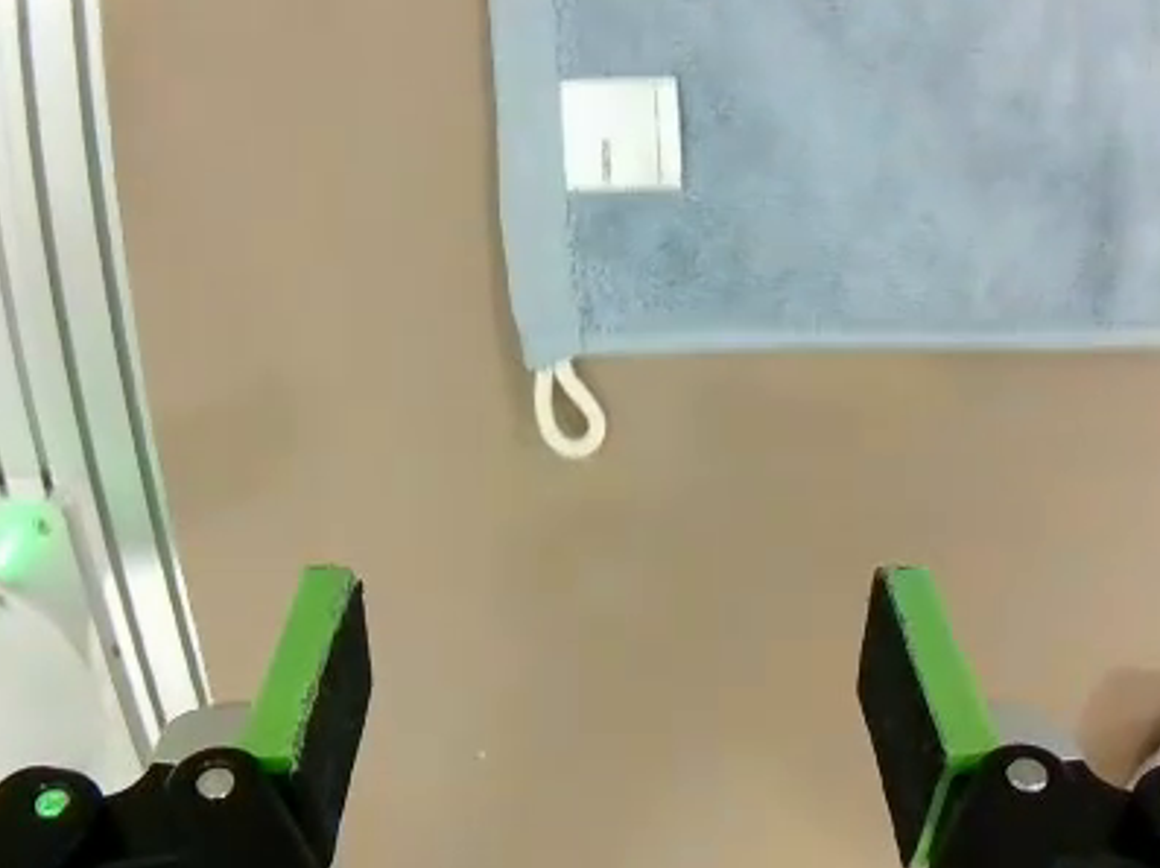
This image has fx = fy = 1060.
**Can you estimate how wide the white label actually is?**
1.3 inches

